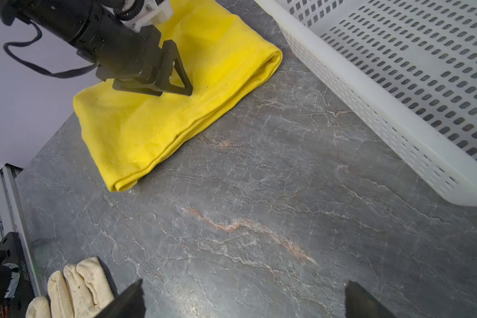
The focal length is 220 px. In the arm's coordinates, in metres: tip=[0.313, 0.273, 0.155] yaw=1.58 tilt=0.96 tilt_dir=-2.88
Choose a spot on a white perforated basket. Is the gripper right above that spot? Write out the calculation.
White perforated basket: at (433, 60)
Where the gripper would land: (290, 293)
Gap right in the image ≈ 0.187 m
Gap up in the image ≈ 0.228 m
Image right, in the arm's axes = (cos(yaw), sin(yaw)) = (cos(1.58), sin(1.58)) = (-0.009, 1.000)
Image up, in the arm's axes = (-sin(yaw), cos(yaw)) = (-1.000, -0.009)
Move = gap right × image right + gap up × image up = 0.187 × (-0.009, 1.000) + 0.228 × (-1.000, -0.009) = (-0.230, 0.185) m
Goal = tip + move = (0.313, 0.273) + (-0.230, 0.185) = (0.083, 0.458) m
Length of the move = √((-0.230)² + 0.185²) = 0.295 m
Lined up (within 0.02 m)? 0.295 ≥ 0.02, so no
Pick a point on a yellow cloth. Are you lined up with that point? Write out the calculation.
Yellow cloth: at (135, 127)
Where the gripper would land: (290, 293)
Gap right in the image ≈ -0.231 m
Gap up in the image ≈ 0.231 m
Image right, in the arm's axes = (cos(yaw), sin(yaw)) = (cos(1.58), sin(1.58)) = (-0.009, 1.000)
Image up, in the arm's axes = (-sin(yaw), cos(yaw)) = (-1.000, -0.009)
Move = gap right × image right + gap up × image up = -0.231 × (-0.009, 1.000) + 0.231 × (-1.000, -0.009) = (-0.229, -0.233) m
Goal = tip + move = (0.313, 0.273) + (-0.229, -0.233) = (0.084, 0.040) m
Length of the move = √((-0.229)² + (-0.233)²) = 0.327 m
Lined up (within 0.02 m)? 0.327 ≥ 0.02, so no
